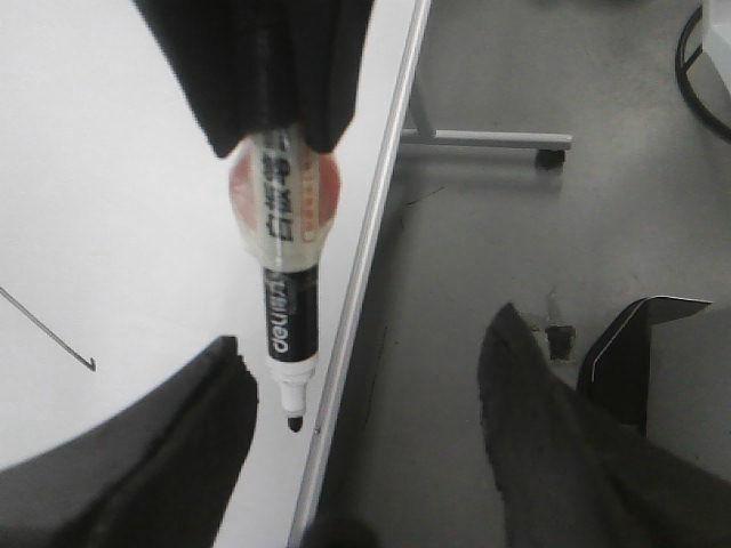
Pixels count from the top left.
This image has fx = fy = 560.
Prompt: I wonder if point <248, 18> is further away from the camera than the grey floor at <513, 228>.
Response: no

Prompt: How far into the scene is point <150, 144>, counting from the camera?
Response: 0.359 m

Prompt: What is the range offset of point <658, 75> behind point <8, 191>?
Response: 0.871 m

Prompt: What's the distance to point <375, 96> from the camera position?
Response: 0.488 m

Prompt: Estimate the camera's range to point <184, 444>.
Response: 0.078 m

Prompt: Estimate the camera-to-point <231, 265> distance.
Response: 0.382 m

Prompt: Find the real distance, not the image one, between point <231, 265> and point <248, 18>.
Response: 0.297 m

